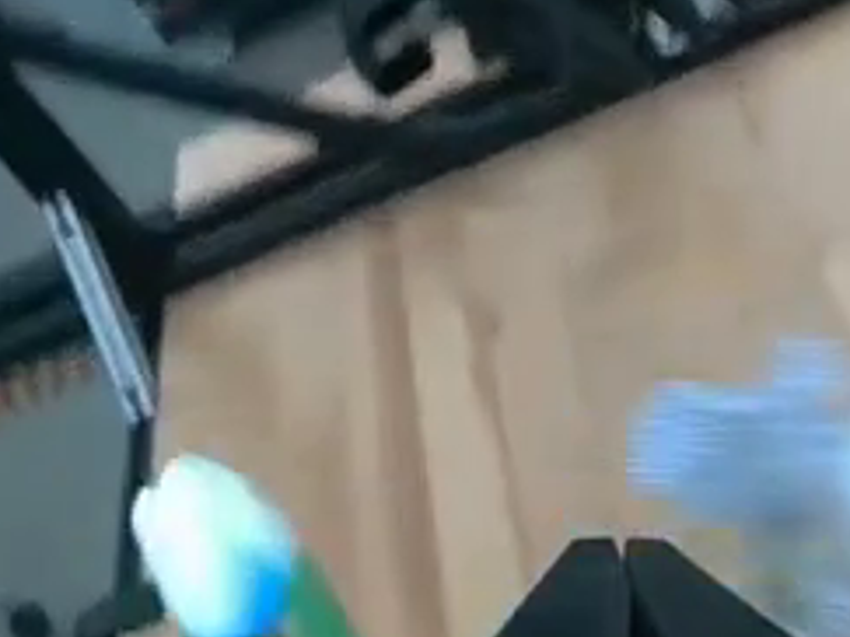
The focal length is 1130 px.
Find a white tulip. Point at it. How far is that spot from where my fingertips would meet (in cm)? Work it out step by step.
Where the fingertips would meet: at (632, 572), depth ≈ 10.9 cm
White tulip: at (215, 537), depth ≈ 24.7 cm
Ahead = object depth - fingertip depth = 24.7 - 10.9 = 13.8 cm
Right of the fingertips ≈ -7.8 cm
Down from the fingertips ≈ 1.6 cm
Distance = √(ahead² + right² + down²) = √(13.8² + (-7.8)² + 1.6²) = 15.9 cm
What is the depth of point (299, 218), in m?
0.80
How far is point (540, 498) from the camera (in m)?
0.58
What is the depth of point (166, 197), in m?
0.84
